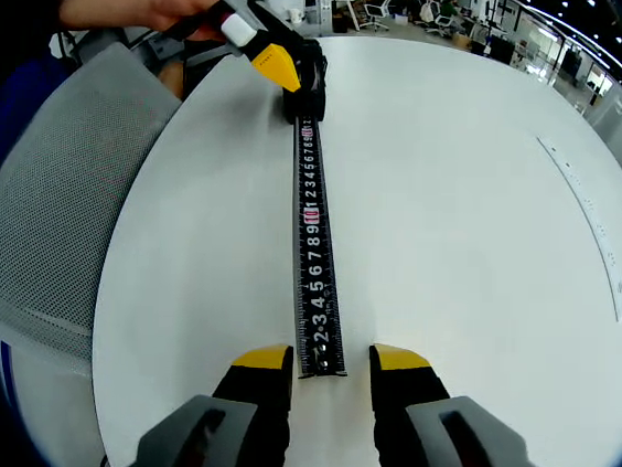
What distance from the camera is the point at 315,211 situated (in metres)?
0.159

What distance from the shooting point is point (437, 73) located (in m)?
0.297

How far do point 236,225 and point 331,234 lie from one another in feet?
0.241

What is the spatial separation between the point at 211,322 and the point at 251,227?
7.6 centimetres

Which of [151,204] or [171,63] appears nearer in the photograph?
[151,204]

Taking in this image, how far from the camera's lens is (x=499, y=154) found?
19.0cm

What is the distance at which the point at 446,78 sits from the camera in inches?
11.26

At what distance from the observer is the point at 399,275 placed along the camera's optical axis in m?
0.143

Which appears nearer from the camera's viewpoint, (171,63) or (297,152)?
(297,152)

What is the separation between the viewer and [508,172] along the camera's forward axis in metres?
0.176

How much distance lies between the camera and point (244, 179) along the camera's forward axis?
0.653ft

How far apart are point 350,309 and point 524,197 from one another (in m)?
0.209

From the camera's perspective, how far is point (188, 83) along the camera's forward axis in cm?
77.5

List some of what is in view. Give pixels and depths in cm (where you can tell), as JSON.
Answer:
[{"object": "blade", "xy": [315, 243], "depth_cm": 14.6}, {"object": "grey mesh chair", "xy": [51, 220]}]

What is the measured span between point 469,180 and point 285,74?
19.1 centimetres

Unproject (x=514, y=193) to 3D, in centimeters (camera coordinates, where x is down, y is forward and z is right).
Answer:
(-4.0, 16.3, 19.9)

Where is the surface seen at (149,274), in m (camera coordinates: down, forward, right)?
(0.034, 0.163, -0.138)

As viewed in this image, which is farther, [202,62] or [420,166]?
[202,62]
